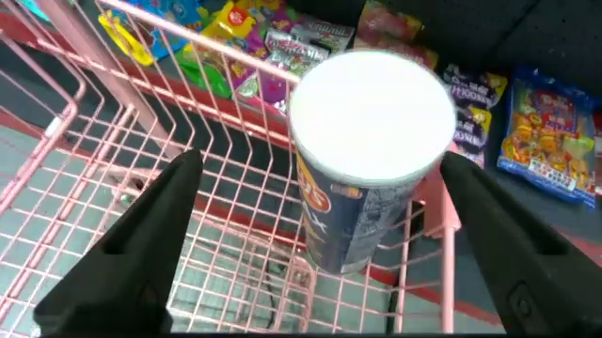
Prompt: Identify whichever of pixel column 349, row 22 and pixel column 403, row 113 lies farther from the camera.
Response: Pixel column 349, row 22

Prompt: Is pixel column 476, row 179 out past 190 millimetres from the camera? Yes or no?
Response: No

Prompt: Who is nearer to the camera, pixel column 526, row 171 or pixel column 526, row 237?
Response: Pixel column 526, row 237

